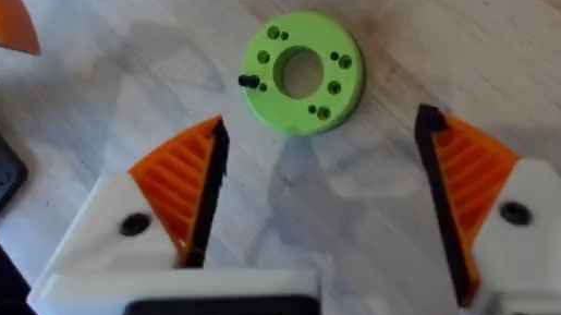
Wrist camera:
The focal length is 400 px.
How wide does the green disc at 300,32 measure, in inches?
3.6in
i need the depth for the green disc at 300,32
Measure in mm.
300mm
